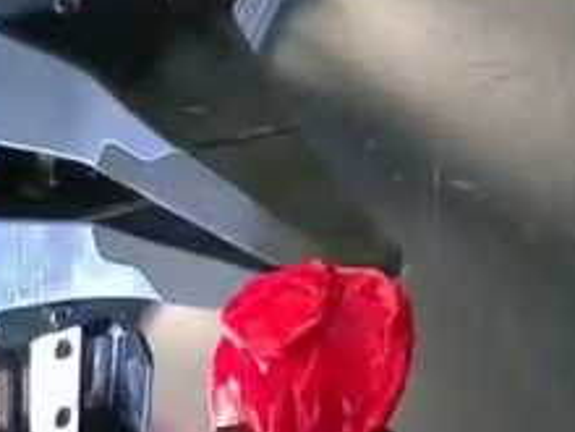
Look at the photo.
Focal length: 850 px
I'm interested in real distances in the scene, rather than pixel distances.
Calculate the distance from the spot at pixel (x=280, y=30) to the spot at pixel (x=495, y=302).
Answer: 25.8 cm
Calculate the distance from the spot at pixel (x=37, y=284) to the spot at pixel (x=320, y=310).
Answer: 7.4 cm
Calculate the distance from the spot at pixel (x=398, y=90) to the spot at pixel (x=495, y=365).
Answer: 14.1 cm
